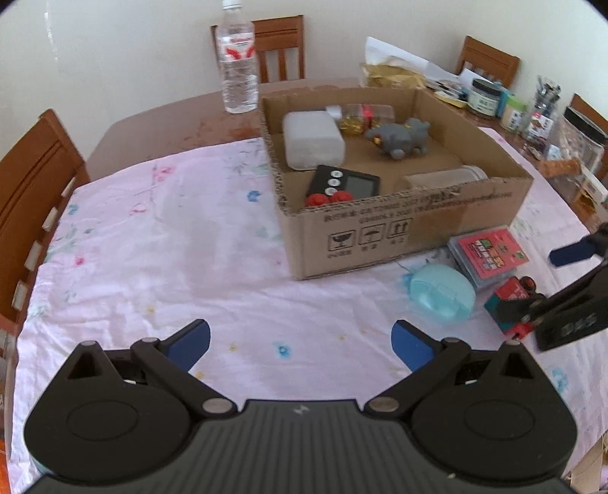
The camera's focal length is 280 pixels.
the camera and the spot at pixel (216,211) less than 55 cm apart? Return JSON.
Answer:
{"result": true}
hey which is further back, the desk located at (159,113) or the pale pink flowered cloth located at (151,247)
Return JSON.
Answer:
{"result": "desk"}
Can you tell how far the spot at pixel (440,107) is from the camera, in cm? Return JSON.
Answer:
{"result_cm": 32.2}
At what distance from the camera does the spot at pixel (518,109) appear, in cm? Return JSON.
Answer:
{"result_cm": 40.2}
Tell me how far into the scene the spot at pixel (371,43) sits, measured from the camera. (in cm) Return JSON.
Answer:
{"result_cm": 43.1}
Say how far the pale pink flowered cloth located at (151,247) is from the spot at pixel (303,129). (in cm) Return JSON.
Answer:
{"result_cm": 20.1}
